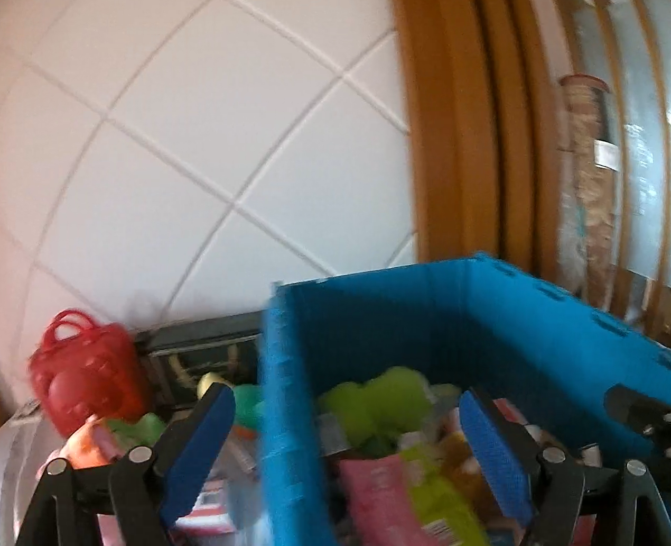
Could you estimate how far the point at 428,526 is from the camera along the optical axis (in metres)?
0.222

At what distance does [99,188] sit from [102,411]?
20.30 inches

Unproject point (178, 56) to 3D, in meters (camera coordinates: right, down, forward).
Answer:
(-0.374, -0.526, 0.584)

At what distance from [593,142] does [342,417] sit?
1.103m

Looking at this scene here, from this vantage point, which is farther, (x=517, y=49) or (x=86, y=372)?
(x=517, y=49)

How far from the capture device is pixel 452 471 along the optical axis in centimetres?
28.3

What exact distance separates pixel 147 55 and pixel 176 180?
347 millimetres

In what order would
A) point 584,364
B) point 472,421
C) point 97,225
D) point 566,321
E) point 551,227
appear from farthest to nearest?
point 551,227, point 97,225, point 566,321, point 584,364, point 472,421

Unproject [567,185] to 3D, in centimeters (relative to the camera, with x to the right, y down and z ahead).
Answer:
(73.8, -29.7, 82.2)

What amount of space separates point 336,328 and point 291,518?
1.439ft

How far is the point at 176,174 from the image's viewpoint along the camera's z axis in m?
0.667

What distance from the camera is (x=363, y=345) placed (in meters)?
0.589

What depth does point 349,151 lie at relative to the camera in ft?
2.496

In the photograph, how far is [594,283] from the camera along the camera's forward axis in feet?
2.832

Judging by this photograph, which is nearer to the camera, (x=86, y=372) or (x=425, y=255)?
(x=86, y=372)

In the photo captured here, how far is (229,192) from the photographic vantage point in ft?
2.338

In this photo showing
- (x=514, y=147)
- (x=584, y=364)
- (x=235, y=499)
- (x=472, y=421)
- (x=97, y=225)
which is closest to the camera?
(x=472, y=421)

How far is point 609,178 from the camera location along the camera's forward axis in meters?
0.761

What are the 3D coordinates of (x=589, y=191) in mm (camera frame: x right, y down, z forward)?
(834, -292, 808)

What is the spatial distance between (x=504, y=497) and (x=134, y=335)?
33.45 inches

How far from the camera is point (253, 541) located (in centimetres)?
34.1

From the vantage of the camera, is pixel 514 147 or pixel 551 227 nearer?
pixel 514 147

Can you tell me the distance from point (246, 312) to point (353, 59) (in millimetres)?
699
